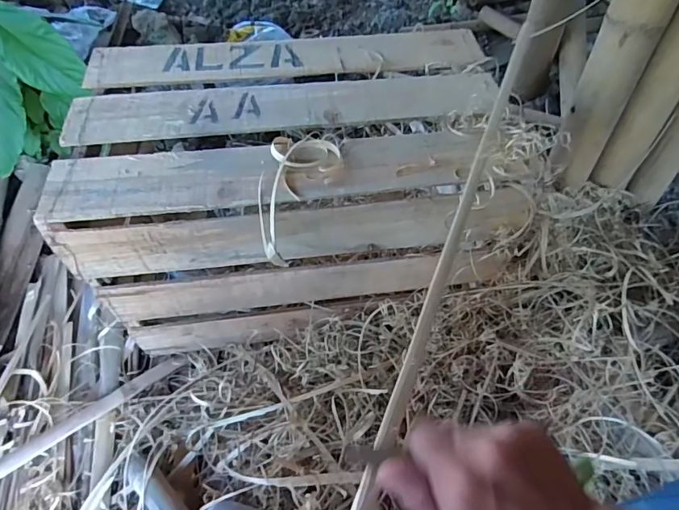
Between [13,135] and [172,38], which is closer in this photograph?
[13,135]

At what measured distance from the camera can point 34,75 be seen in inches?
32.60

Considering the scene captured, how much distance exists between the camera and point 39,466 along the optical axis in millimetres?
672

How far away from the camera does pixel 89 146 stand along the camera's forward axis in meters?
0.58

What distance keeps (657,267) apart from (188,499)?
870 millimetres

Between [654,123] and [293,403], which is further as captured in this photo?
[654,123]

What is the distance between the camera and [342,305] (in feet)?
2.40

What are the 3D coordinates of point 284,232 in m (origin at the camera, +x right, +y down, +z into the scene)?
(-0.067, -0.027, 0.546)

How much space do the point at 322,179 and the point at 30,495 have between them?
62.8 centimetres

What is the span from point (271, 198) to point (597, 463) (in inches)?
22.07

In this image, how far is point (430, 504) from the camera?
23.6cm

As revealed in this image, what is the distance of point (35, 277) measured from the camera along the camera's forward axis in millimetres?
892

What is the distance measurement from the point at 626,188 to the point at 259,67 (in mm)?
749

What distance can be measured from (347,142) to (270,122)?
108 mm

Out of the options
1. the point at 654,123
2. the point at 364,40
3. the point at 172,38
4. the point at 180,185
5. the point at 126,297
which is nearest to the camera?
the point at 180,185

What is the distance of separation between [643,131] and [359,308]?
1.969 ft

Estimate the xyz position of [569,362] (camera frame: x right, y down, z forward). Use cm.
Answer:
(34.3, 16.0, 67.2)

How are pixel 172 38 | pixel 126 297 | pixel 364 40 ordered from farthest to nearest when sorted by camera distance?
pixel 172 38
pixel 364 40
pixel 126 297

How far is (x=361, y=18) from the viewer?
56.26 inches

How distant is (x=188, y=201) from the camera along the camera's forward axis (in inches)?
20.30

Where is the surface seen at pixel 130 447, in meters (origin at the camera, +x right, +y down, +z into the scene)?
(-0.314, 0.289, 0.678)

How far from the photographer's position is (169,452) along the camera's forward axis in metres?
0.70

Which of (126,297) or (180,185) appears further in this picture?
(126,297)
